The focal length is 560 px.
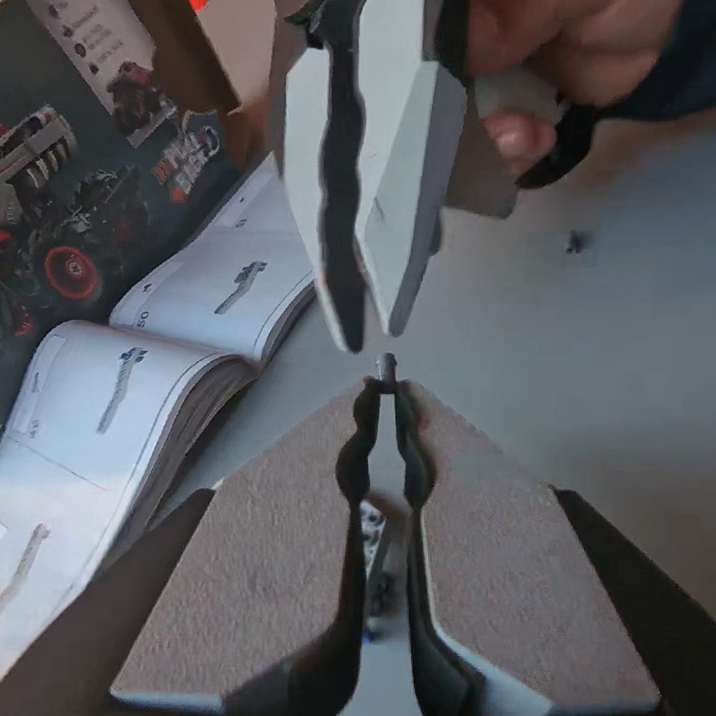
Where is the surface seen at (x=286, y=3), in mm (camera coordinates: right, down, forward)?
(-22, -114, 208)

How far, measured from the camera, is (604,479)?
0.173 meters

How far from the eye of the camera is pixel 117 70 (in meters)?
0.352

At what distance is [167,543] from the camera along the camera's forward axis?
3.27 inches

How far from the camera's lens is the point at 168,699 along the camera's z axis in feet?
0.199

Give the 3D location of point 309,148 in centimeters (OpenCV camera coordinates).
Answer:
(-1.3, -6.1, 18.4)

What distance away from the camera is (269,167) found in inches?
16.68

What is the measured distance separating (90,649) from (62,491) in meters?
0.215

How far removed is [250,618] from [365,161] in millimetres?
120

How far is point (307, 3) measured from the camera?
195 millimetres

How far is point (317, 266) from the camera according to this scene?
16.7 cm

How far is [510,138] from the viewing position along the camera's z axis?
21.1cm

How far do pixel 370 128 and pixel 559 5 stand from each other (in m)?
0.086

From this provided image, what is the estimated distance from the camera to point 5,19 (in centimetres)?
30.7

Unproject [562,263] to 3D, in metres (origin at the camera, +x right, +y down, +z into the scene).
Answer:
(0.090, -0.038, 0.248)
